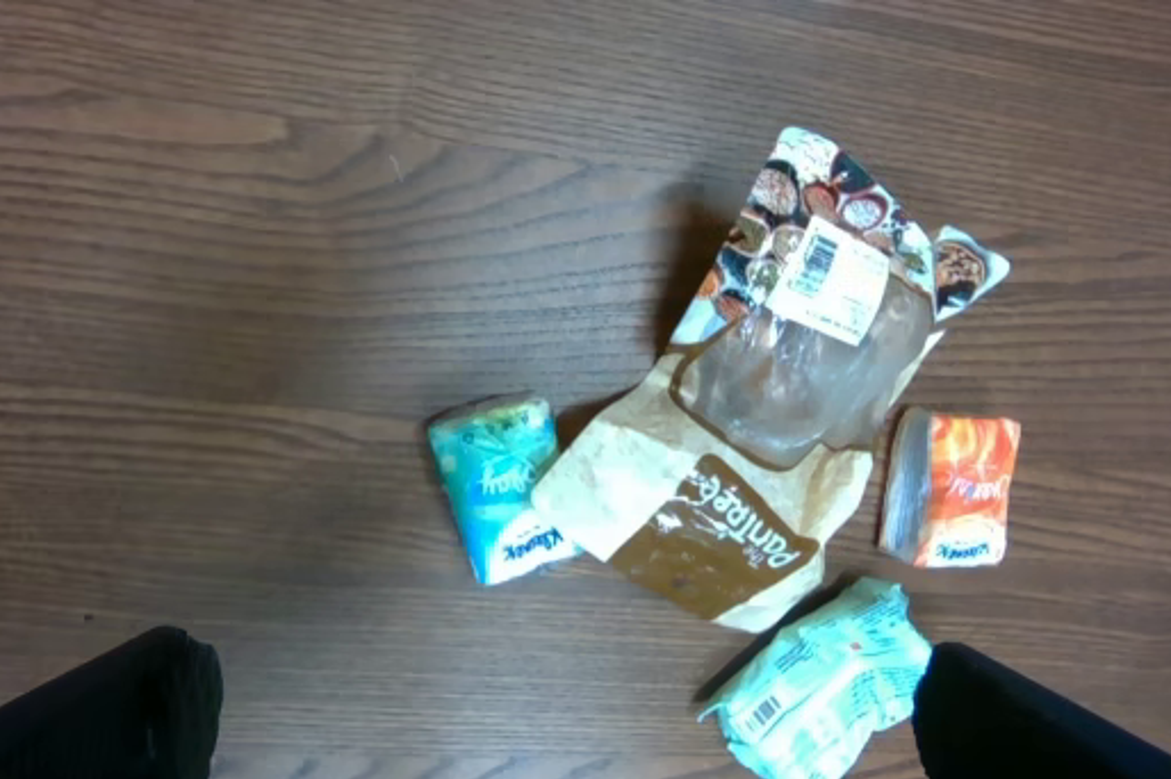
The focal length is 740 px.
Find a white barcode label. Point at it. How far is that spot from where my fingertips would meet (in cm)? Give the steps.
Where the fingertips would meet: pixel (553, 674), depth ~ 9.5 cm
White barcode label: pixel (834, 274), depth ~ 29.4 cm
Forward = object depth - fingertip depth = 29.4 - 9.5 = 19.9 cm
Right of the fingertips ~ 11.0 cm
Down from the fingertips ~ -8.9 cm
Total distance = sqrt(forward**2 + right**2 + down**2) = sqrt(19.9**2 + 11.0**2 + (-8.9)**2) = 24.4 cm
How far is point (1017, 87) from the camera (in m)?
0.371
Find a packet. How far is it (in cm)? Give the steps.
Pixel: (823, 691)
Edge pixels: (746, 765), (906, 617)
Apparent size = sqrt((906 - 746)**2 + (765 - 617)**2) = 218 px
Real size ~ 10.7 cm
Depth = focal length * real size / apparent size = 740 * 10.7 / 218 = 36.3 cm
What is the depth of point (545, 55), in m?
0.329
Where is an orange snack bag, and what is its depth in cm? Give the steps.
Pixel: (955, 452)
Edge pixels: (939, 566), (958, 417)
Apparent size = sqrt((958 - 939)**2 + (566 - 417)**2) = 150 px
Real size ~ 7.3 cm
Depth = focal length * real size / apparent size = 740 * 7.3 / 150 = 36.0 cm
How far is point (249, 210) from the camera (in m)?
0.314
